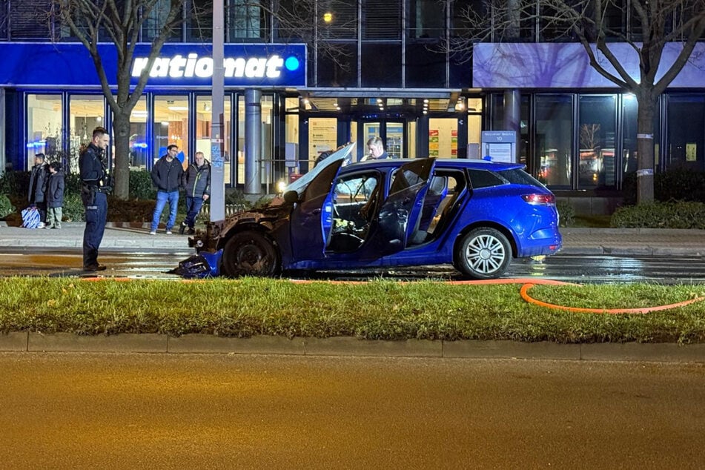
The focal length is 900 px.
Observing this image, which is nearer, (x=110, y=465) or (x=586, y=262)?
(x=110, y=465)

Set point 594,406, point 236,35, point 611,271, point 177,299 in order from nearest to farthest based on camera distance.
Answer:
point 594,406 → point 177,299 → point 611,271 → point 236,35

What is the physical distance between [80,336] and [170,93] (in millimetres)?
21261

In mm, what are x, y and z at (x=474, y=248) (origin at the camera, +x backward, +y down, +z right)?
(-11586, 176, 1573)

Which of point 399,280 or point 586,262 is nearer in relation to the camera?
point 399,280

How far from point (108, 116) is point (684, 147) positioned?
1766cm

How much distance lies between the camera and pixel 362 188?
455 inches

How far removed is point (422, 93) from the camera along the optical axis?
2656 cm

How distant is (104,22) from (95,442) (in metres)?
22.6

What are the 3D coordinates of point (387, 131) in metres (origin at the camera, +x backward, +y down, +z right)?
(-29.16, -3.35, 1.13)

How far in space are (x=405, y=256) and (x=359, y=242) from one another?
0.60m

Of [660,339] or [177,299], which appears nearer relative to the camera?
[660,339]

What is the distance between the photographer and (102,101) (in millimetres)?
28125

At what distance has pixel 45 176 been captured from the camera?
2000 cm

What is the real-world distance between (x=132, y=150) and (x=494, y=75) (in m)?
11.3

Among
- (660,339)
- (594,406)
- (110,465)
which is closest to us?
(110,465)

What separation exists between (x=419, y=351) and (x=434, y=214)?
4444 mm

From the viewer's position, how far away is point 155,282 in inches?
387

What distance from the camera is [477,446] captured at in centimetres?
529

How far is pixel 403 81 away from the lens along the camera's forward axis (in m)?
26.4

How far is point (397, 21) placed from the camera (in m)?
26.7

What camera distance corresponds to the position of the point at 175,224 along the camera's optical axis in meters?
21.0

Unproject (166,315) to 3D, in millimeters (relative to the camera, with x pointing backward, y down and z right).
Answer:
(-7953, 710, -1642)
